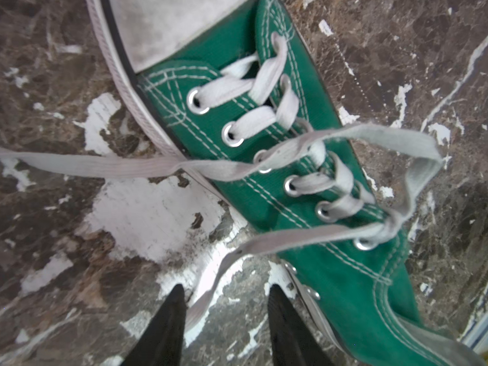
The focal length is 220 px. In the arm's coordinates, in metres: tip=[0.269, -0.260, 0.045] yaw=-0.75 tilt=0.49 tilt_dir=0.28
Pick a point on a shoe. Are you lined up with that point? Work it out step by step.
Shoe: at (217, 80)
Spot straight below the gripper: (206, 260)
Gap right in the picture ≈ -0.004 m
Gap up in the picture ≈ 0.085 m
Picture right, in the arm's axes = (cos(yaw), sin(yaw)) = (cos(-0.75), sin(-0.75)) = (0.732, -0.682)
Picture up, in the arm's axes = (-sin(yaw), cos(yaw)) = (0.682, 0.732)
Move = gap right × picture right + gap up × picture up = -0.004 × (0.732, -0.682) + 0.085 × (0.682, 0.732) = (0.055, 0.065) m
Target = tip + move = (0.269, -0.260) + (0.055, 0.065) = (0.324, -0.195) m
Distance to move = √(0.055² + 0.065²) = 0.085 m
Lined up (within 0.02 m)? 0.085 ≥ 0.02, so no
